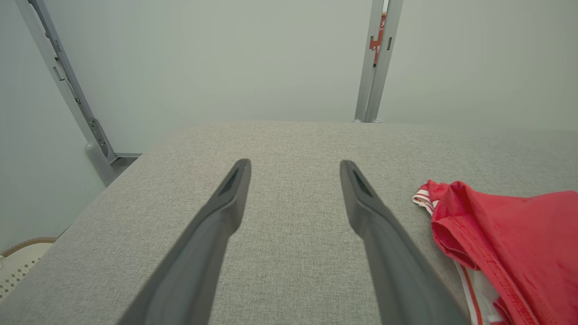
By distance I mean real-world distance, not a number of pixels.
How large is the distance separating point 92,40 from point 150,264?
84.1 centimetres

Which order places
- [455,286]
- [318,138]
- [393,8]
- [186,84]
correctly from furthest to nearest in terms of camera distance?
[186,84]
[393,8]
[318,138]
[455,286]

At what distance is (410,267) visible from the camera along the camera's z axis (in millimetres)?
61

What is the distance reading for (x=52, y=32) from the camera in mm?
657

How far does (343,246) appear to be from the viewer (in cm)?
22.8

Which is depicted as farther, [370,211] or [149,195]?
[149,195]

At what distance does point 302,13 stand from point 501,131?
22.10 inches

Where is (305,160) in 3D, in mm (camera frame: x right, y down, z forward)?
(27, -3, 345)

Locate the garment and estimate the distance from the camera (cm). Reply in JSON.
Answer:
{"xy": [513, 245], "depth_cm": 18.3}

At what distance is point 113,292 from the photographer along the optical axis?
0.201 meters

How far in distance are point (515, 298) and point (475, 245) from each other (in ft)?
0.140

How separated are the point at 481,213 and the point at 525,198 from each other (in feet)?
0.410

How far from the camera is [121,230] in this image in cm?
25.5

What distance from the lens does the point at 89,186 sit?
0.673 m

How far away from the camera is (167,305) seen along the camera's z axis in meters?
0.052

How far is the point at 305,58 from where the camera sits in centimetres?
68.1

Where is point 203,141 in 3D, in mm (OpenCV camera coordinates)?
(-159, -40, 415)

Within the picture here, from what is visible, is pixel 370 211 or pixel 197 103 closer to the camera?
pixel 370 211
